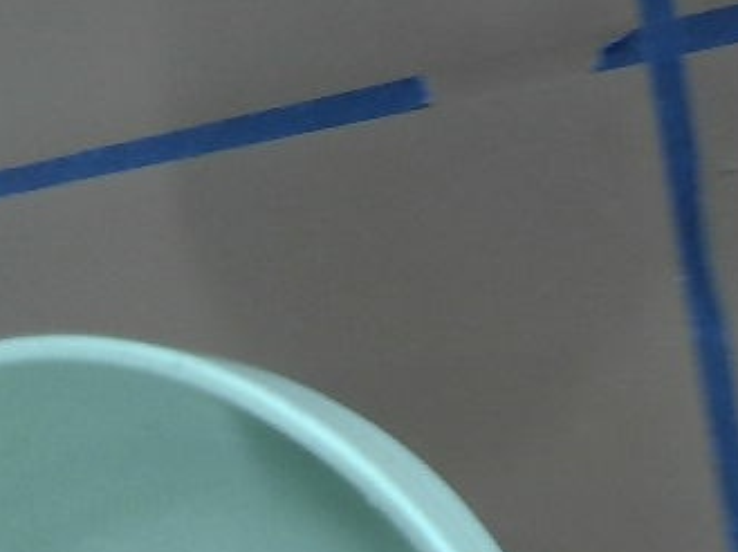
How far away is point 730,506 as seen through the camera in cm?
27.6

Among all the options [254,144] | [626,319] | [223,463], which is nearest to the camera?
[223,463]

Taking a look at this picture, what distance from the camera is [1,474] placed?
195mm

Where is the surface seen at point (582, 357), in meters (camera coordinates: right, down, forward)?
(0.061, 0.023, 0.293)

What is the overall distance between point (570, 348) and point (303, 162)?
10.4 cm

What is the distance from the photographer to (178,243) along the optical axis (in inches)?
14.17

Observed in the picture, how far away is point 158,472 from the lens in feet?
0.64

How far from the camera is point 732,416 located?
273 millimetres

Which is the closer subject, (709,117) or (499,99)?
(709,117)

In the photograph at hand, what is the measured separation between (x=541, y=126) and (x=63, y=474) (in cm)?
16.1

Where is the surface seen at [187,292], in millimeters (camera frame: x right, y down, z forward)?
(-61, 5, 360)

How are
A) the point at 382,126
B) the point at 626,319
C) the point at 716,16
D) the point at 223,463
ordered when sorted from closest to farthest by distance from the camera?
the point at 223,463
the point at 716,16
the point at 626,319
the point at 382,126

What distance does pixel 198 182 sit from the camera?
13.92 inches

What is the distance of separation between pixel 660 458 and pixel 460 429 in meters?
0.06

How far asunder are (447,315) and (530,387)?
0.03 meters

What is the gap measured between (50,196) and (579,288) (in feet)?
0.66

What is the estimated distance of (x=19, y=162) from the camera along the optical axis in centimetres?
39.2

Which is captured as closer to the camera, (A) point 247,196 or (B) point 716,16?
(B) point 716,16

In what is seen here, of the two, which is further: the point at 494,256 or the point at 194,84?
the point at 194,84

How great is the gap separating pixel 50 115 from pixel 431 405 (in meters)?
0.18

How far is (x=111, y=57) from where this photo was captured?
366mm

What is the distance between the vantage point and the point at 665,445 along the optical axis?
0.28 metres

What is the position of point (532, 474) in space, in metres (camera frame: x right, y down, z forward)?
(0.048, 0.058, 0.304)
